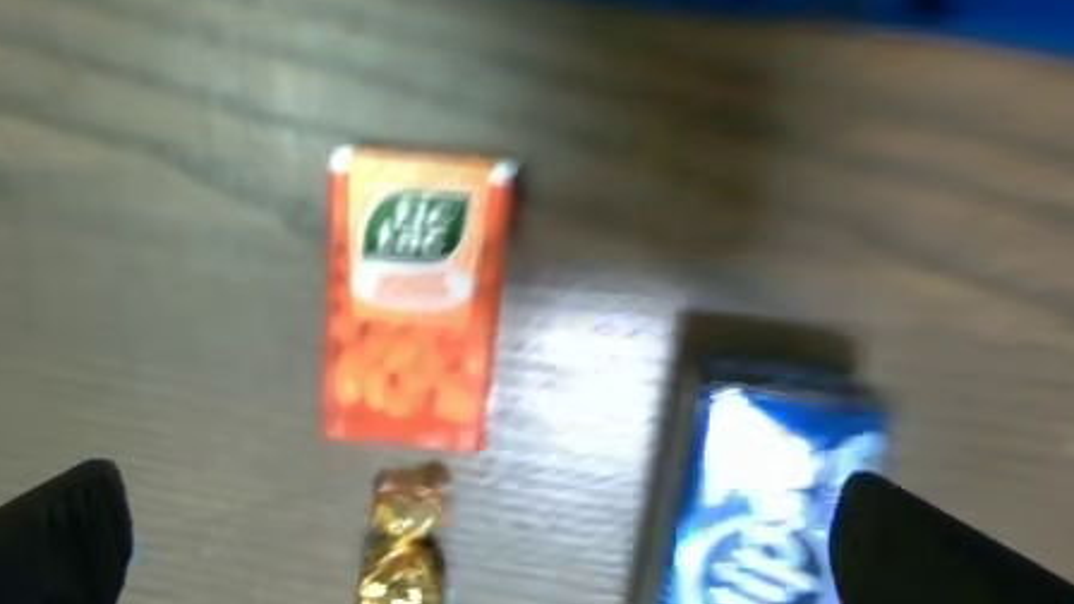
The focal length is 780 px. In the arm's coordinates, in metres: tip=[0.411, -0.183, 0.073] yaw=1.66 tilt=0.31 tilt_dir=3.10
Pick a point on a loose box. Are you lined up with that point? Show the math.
Loose box: at (411, 298)
Spot straight below the gripper: (472, 344)
Error right in the image ≈ -0.013 m
Error up in the image ≈ 0.010 m
Image right, in the arm's axes = (cos(yaw), sin(yaw)) = (cos(1.66), sin(1.66)) = (-0.089, 0.996)
Image up, in the arm's axes = (-sin(yaw), cos(yaw)) = (-0.996, -0.089)
Move = error right * image right + error up * image up = -0.013 * (-0.089, 0.996) + 0.010 * (-0.996, -0.089) = (-0.009, -0.014) m
New position = tip + move = (0.411, -0.183) + (-0.009, -0.014) = (0.402, -0.197) m
Distance to move = sqrt((-0.009)^2 + (-0.014)^2) = 0.017 m
Lined up (within 0.02 m)? 0.017 < 0.02, so yes
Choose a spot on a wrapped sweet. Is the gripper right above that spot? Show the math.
Wrapped sweet: at (401, 571)
Spot straight below the gripper: (472, 344)
Error right in the image ≈ -0.017 m
Error up in the image ≈ -0.059 m
Image right, in the arm's axes = (cos(yaw), sin(yaw)) = (cos(1.66), sin(1.66)) = (-0.089, 0.996)
Image up, in the arm's axes = (-sin(yaw), cos(yaw)) = (-0.996, -0.089)
Move = error right * image right + error up * image up = -0.017 * (-0.089, 0.996) + (-0.059) * (-0.996, -0.089) = (0.060, -0.012) m
New position = tip + move = (0.411, -0.183) + (0.060, -0.012) = (0.471, -0.195) m
Distance to move = sqrt(0.060^2 + (-0.012)^2) = 0.061 m
Lined up (within 0.02 m)? 0.061 >= 0.02, so no
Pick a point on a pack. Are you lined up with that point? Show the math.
Pack: at (744, 516)
Spot straight below the gripper: (472, 344)
Error right in the image ≈ 0.055 m
Error up in the image ≈ -0.031 m
Image right, in the arm's axes = (cos(yaw), sin(yaw)) = (cos(1.66), sin(1.66)) = (-0.089, 0.996)
Image up, in the arm's axes = (-sin(yaw), cos(yaw)) = (-0.996, -0.089)
Move = error right * image right + error up * image up = 0.055 * (-0.089, 0.996) + (-0.031) * (-0.996, -0.089) = (0.026, 0.058) m
New position = tip + move = (0.411, -0.183) + (0.026, 0.058) = (0.437, -0.125) m
Distance to move = sqrt(0.026^2 + 0.058^2) = 0.064 m
Lined up (within 0.02 m)? 0.064 >= 0.02, so no
